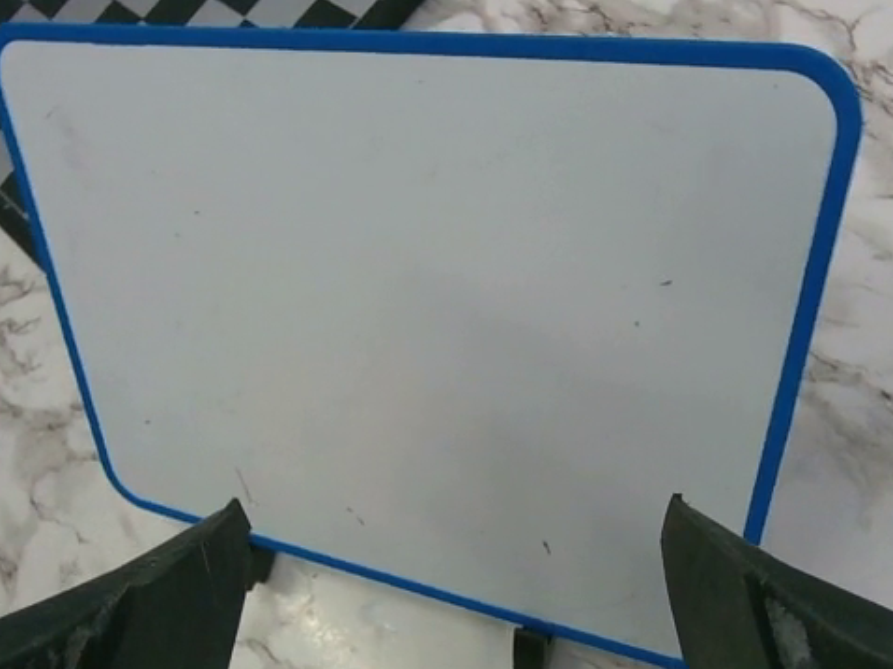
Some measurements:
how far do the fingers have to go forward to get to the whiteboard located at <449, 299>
4.2 inches

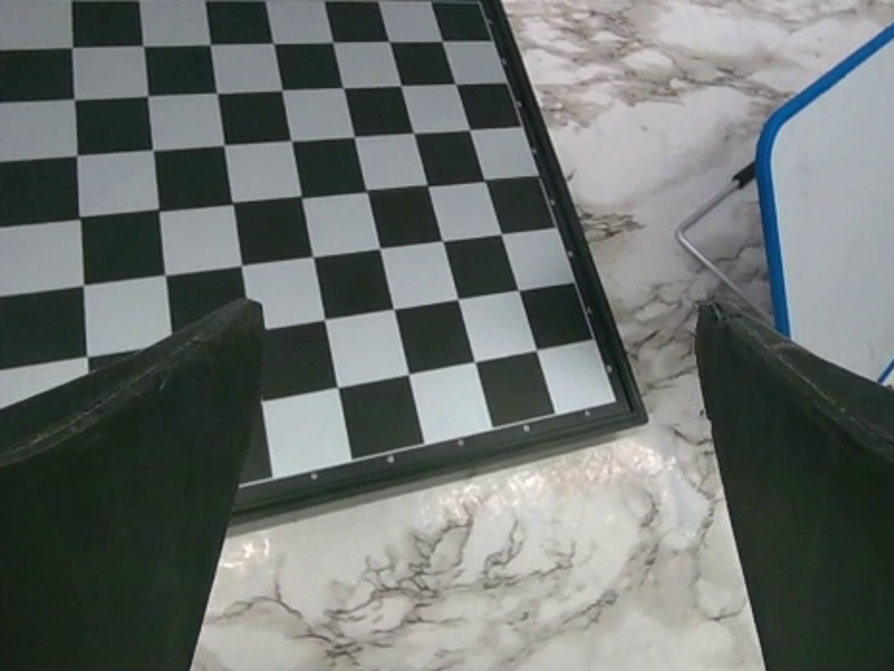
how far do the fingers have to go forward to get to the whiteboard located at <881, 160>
8.2 inches

